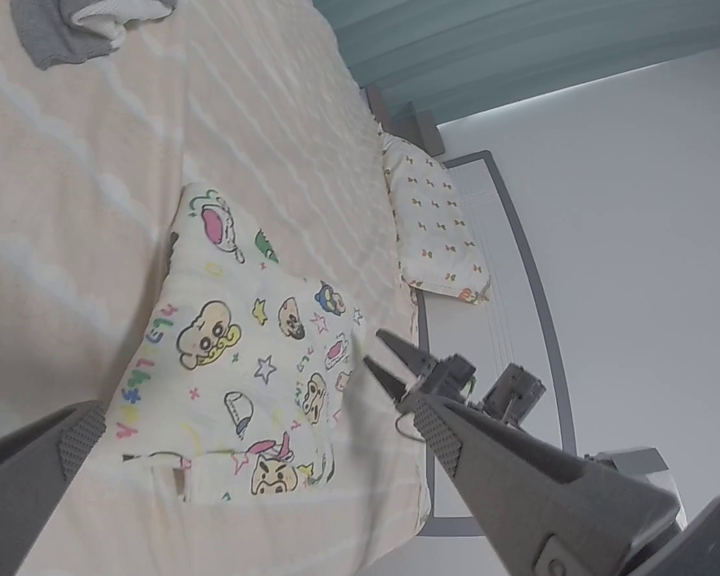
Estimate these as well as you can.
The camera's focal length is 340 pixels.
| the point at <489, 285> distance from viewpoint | 49in |
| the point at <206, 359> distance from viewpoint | 7in |
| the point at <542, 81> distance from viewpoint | 60in |
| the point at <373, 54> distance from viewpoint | 55in |
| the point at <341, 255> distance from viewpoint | 23in |
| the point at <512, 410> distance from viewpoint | 16in |
